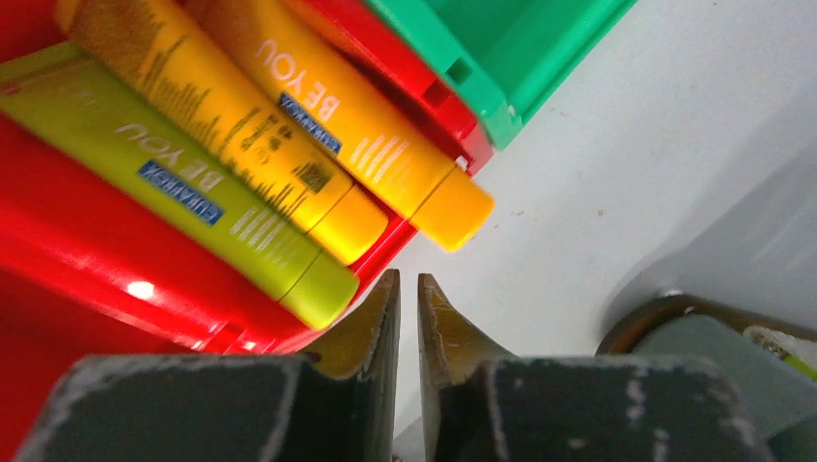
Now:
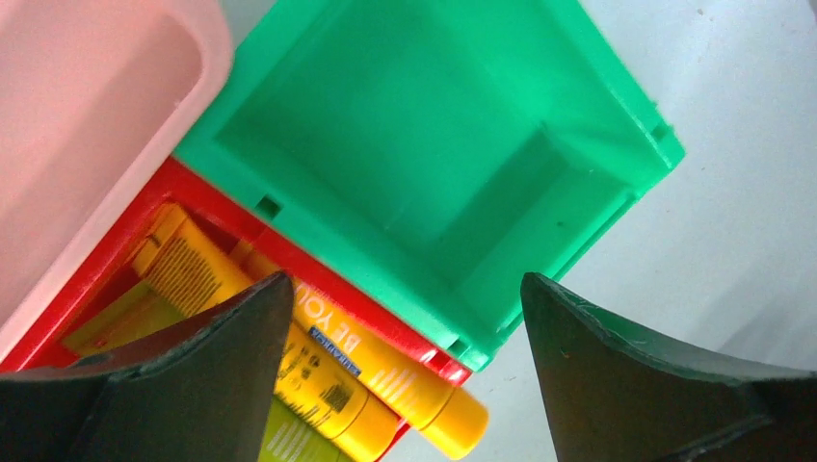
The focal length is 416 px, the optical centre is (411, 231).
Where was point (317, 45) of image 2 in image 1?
out of view
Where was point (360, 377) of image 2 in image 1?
[340, 155]
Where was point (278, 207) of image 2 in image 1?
out of view
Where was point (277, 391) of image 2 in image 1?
[242, 168]
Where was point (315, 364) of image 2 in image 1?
[286, 136]
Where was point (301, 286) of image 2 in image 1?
[267, 41]
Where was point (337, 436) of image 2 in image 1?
[315, 225]
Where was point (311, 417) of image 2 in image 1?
[283, 201]
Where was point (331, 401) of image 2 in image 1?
[307, 180]
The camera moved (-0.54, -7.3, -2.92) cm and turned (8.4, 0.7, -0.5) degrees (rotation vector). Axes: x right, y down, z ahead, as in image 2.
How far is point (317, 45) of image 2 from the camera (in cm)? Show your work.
Match in image 1: out of view, so can't triangulate
Depth by eye ≈ 18.7 cm
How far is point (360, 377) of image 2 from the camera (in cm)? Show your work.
Match in image 1: (340, 155)
Lens distortion: small
With the camera's turn undone = (340, 155) rotated by (-8.4, -0.7, 0.5) degrees = (336, 216)
Parallax in y = 216 - 377 = -161 px
Pixels from centre = 216 - 231 = -15 px
Depth = (focal length * move down - pixels from centre * move ahead) / parallax = (416 * (-7.3) - (-15) * (-2.92)) / (-161) = (-3036.8 - 43.8) / (-161) = -3080.6 / (-161) = 19.1 cm
